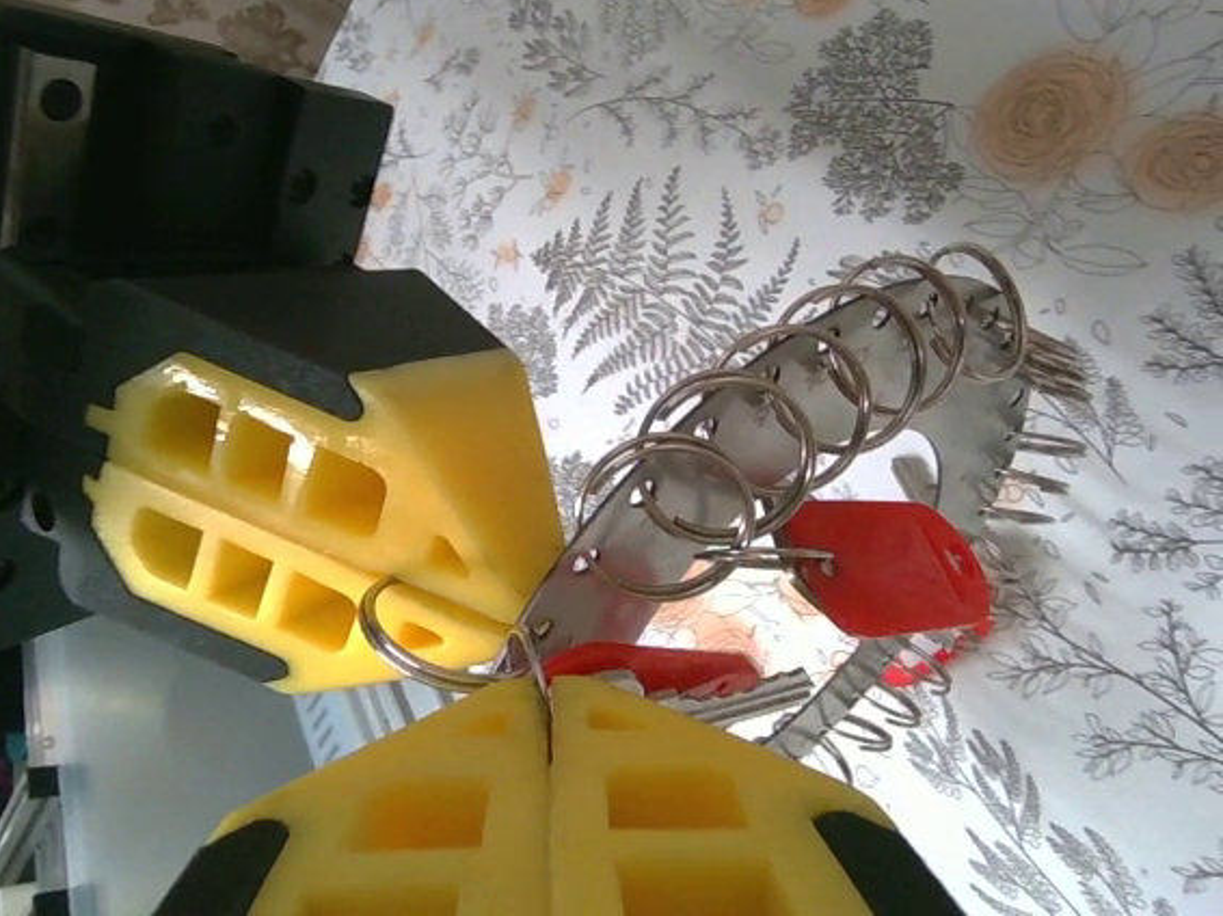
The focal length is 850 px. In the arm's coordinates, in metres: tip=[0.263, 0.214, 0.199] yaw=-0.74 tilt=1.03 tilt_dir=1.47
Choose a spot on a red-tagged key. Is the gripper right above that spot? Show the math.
Red-tagged key: at (904, 575)
Spot straight below the gripper: (1054, 684)
Gap right in the picture ≈ 0.014 m, ignoring height (the point only appears left of the landing spot because of the viewpoint)
Gap up in the picture ≈ 0.019 m
Picture right, in the arm's axes = (cos(yaw), sin(yaw)) = (cos(-0.74), sin(-0.74)) = (0.738, -0.674)
Picture up, in the arm's axes = (-sin(yaw), cos(yaw)) = (0.674, 0.738)
Move = gap right · picture right + gap up · picture up = 0.014 · (0.738, -0.674) + 0.019 · (0.674, 0.738) = (0.023, 0.005) m
New position = tip + move = (0.263, 0.214) + (0.023, 0.005) = (0.286, 0.219) m
Distance to move = √(0.023² + 0.005²) = 0.024 m
Lined up (within 0.02 m)? 0.024 ≥ 0.02, so no
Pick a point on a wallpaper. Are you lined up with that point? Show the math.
Wallpaper: at (683, 96)
Spot straight below the gripper: (1054, 684)
Gap right in the picture ≈ -0.095 m
Gap up in the picture ≈ 0.238 m
Picture right, in the arm's axes = (cos(yaw), sin(yaw)) = (cos(-0.74), sin(-0.74)) = (0.738, -0.674)
Picture up, in the arm's axes = (-sin(yaw), cos(yaw)) = (0.674, 0.738)
Move = gap right · picture right + gap up · picture up = -0.095 · (0.738, -0.674) + 0.238 · (0.674, 0.738) = (0.090, 0.240) m
New position = tip + move = (0.263, 0.214) + (0.090, 0.240) = (0.353, 0.454) m
Distance to move = √(0.090² + 0.240²) = 0.256 m
Lined up (within 0.02 m)? 0.256 ≥ 0.02, so no
